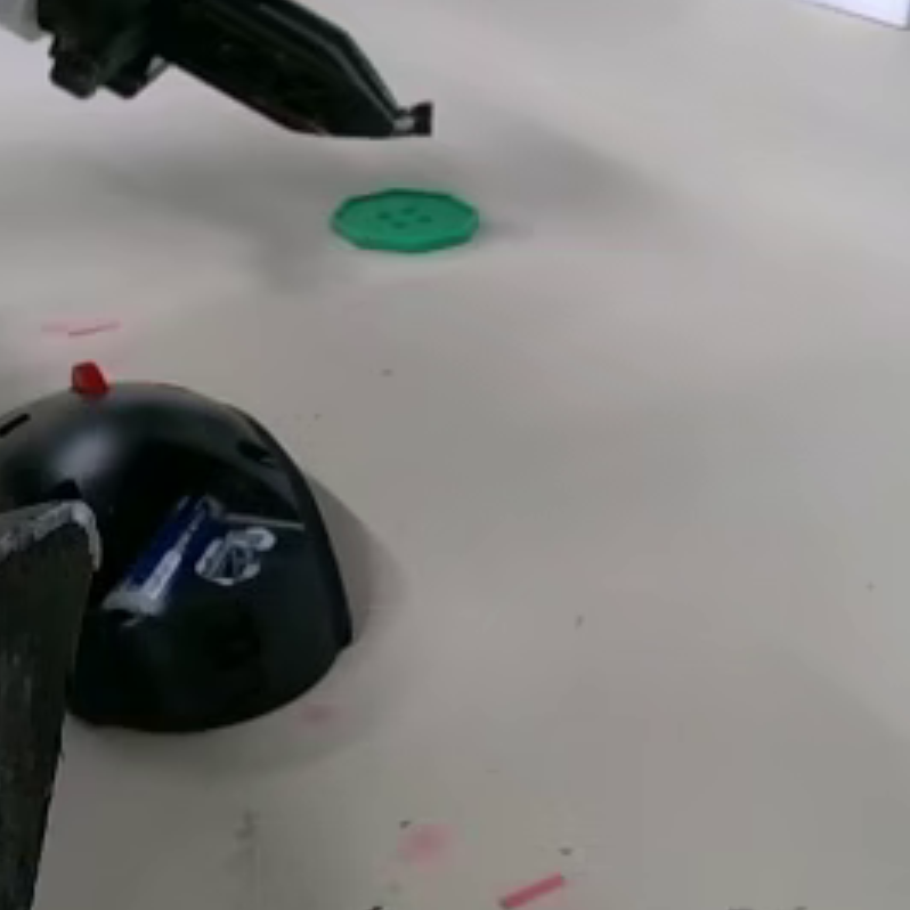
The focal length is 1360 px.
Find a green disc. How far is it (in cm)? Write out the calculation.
Location: (398, 220)
Edges: (333, 220), (477, 220)
Apparent span = 477 - 333 = 144 px
True span ≈ 4.7 cm
Depth = focal length · true span / apparent span = 1360 · 4.7 / 144 = 44.4 cm
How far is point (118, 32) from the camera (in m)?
0.382
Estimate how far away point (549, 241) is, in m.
0.437
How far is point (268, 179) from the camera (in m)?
0.483
